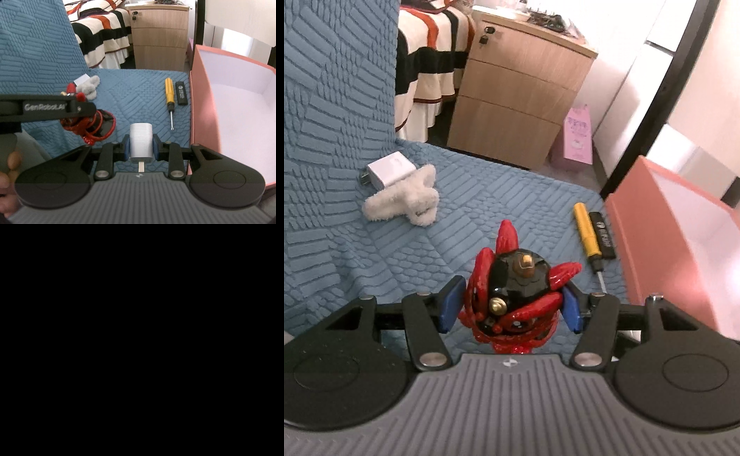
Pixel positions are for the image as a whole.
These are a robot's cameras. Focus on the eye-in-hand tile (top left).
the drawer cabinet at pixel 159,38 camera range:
79.6 cm
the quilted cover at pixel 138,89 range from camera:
35.2 cm
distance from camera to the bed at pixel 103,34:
58.7 cm
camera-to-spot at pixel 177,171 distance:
5.8 cm
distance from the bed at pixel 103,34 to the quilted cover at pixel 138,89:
45.7 cm
